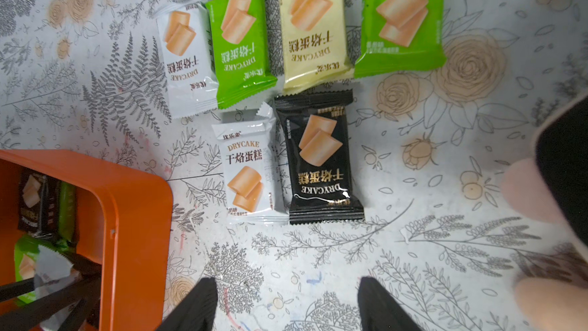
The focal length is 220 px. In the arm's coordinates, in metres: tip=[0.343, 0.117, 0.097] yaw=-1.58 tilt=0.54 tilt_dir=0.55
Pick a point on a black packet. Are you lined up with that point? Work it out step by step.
Black packet: pixel (325, 200)
Spot straight below the gripper: (320, 231)
Gap right in the picture ≈ 0.005 m
Gap up in the picture ≈ 0.025 m
Picture right, in the arm's axes = (cos(yaw), sin(yaw)) = (cos(-1.58), sin(-1.58)) = (-0.009, -1.000)
Picture up, in the arm's axes = (-sin(yaw), cos(yaw)) = (1.000, -0.009)
Move = gap right × picture right + gap up × picture up = 0.005 × (-0.009, -1.000) + 0.025 × (1.000, -0.009) = (0.025, -0.005) m
New position = tip + move = (0.343, 0.117) + (0.025, -0.005) = (0.368, 0.112) m
Distance to move = √(0.025² + (-0.005)²) = 0.025 m
Lined up (within 0.02 m)? 0.025 ≥ 0.02, so no
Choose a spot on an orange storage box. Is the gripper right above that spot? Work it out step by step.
Orange storage box: pixel (124, 198)
Spot straight below the gripper: (320, 231)
Gap right in the picture ≈ -0.146 m
Gap up in the picture ≈ 0.022 m
Picture right, in the arm's axes = (cos(yaw), sin(yaw)) = (cos(-1.58), sin(-1.58)) = (-0.009, -1.000)
Picture up, in the arm's axes = (-sin(yaw), cos(yaw)) = (1.000, -0.009)
Move = gap right × picture right + gap up × picture up = -0.146 × (-0.009, -1.000) + 0.022 × (1.000, -0.009) = (0.023, 0.146) m
New position = tip + move = (0.343, 0.117) + (0.023, 0.146) = (0.366, 0.263) m
Distance to move = √(0.023² + 0.146²) = 0.148 m
Lined up (within 0.02 m)? 0.148 ≥ 0.02, so no
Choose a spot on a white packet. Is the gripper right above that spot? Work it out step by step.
White packet: pixel (244, 138)
Spot straight below the gripper: (320, 231)
Gap right in the picture ≈ -0.056 m
Gap up in the picture ≈ 0.065 m
Picture right, in the arm's axes = (cos(yaw), sin(yaw)) = (cos(-1.58), sin(-1.58)) = (-0.009, -1.000)
Picture up, in the arm's axes = (-sin(yaw), cos(yaw)) = (1.000, -0.009)
Move = gap right × picture right + gap up × picture up = -0.056 × (-0.009, -1.000) + 0.065 × (1.000, -0.009) = (0.066, 0.055) m
New position = tip + move = (0.343, 0.117) + (0.066, 0.055) = (0.409, 0.172) m
Distance to move = √(0.066² + 0.055²) = 0.086 m
Lined up (within 0.02 m)? 0.086 ≥ 0.02, so no
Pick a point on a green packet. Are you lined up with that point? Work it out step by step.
Green packet: pixel (402, 12)
Spot straight below the gripper: (320, 231)
Gap right in the picture ≈ 0.051 m
Gap up in the picture ≈ 0.132 m
Picture right, in the arm's axes = (cos(yaw), sin(yaw)) = (cos(-1.58), sin(-1.58)) = (-0.009, -1.000)
Picture up, in the arm's axes = (-sin(yaw), cos(yaw)) = (1.000, -0.009)
Move = gap right × picture right + gap up × picture up = 0.051 × (-0.009, -1.000) + 0.132 × (1.000, -0.009) = (0.132, -0.052) m
New position = tip + move = (0.343, 0.117) + (0.132, -0.052) = (0.475, 0.065) m
Distance to move = √(0.132² + (-0.052)²) = 0.142 m
Lined up (within 0.02 m)? 0.142 ≥ 0.02, so no
